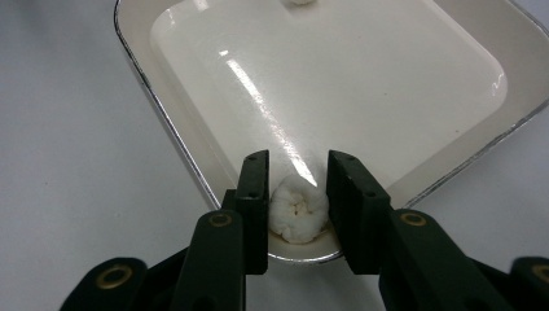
checking depth order, the tray or the white puff located at (x=298, y=209) nearer the camera? Answer: The white puff
Hey, how wide's the white puff located at (x=298, y=209), in mm? Answer: 18 millimeters
